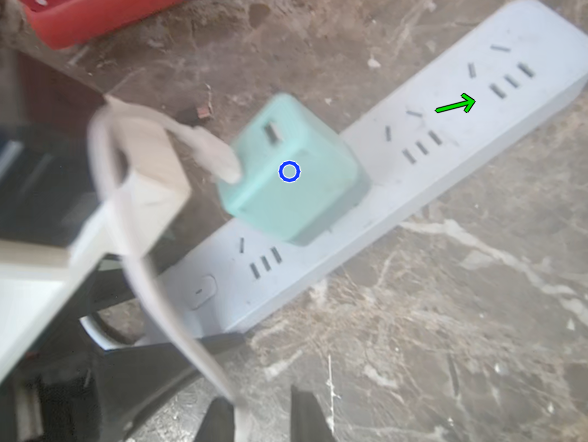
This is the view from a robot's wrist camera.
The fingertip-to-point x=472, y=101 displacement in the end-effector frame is 8.9 cm right, 5.3 cm up and 9.7 cm forward.
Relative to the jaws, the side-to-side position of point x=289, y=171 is 0.9 cm right.
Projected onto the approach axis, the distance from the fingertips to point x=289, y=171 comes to 5.6 cm.
